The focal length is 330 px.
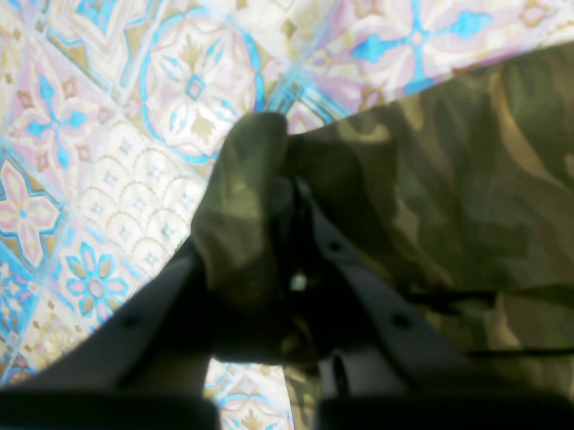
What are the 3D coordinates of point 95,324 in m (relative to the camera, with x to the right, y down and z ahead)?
(-0.162, 0.093, 0.267)

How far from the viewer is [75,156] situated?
23.3 cm

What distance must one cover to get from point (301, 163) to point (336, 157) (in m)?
0.017

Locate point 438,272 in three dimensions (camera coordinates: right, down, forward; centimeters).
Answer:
(7.3, 2.8, 16.0)

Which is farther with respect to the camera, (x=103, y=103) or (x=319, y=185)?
(x=103, y=103)

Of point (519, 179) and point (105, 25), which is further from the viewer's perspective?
point (105, 25)

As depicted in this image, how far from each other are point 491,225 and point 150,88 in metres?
0.205

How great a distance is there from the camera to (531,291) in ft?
0.495

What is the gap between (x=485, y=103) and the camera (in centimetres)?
13.9

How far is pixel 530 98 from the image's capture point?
0.438ft

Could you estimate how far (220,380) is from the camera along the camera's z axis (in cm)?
24.4

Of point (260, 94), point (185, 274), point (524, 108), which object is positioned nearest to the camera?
point (185, 274)

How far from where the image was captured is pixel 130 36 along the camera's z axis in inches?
7.85

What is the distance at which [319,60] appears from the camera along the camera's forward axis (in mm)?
173

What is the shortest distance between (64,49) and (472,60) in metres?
0.249

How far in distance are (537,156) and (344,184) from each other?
0.079 m

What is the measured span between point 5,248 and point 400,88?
344 millimetres

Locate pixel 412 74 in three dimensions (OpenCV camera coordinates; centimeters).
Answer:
(6.2, -6.9, 16.3)

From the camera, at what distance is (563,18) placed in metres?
0.143

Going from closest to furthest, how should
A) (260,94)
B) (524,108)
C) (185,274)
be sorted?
(185,274)
(524,108)
(260,94)

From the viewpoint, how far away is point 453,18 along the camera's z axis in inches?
6.03

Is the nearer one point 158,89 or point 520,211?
point 520,211

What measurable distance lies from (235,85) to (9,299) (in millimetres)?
299
